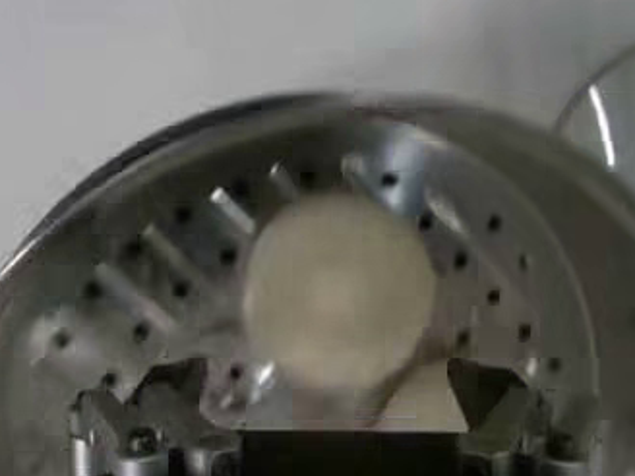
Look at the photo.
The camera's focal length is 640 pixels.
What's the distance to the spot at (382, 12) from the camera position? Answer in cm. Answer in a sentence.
From the lens, the spot at (382, 12) is about 41.2 centimetres away.
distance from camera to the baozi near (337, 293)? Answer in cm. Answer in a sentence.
The baozi near (337, 293) has a depth from the camera of 23.5 centimetres.
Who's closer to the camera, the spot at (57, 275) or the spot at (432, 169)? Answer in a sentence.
The spot at (57, 275) and the spot at (432, 169) differ in depth, and the closer of them is the spot at (57, 275).
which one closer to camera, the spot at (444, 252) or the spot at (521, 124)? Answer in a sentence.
The spot at (444, 252) and the spot at (521, 124) differ in depth, and the closer of them is the spot at (521, 124).
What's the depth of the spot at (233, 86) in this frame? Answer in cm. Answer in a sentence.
The range from the camera to the spot at (233, 86) is 39.4 centimetres.
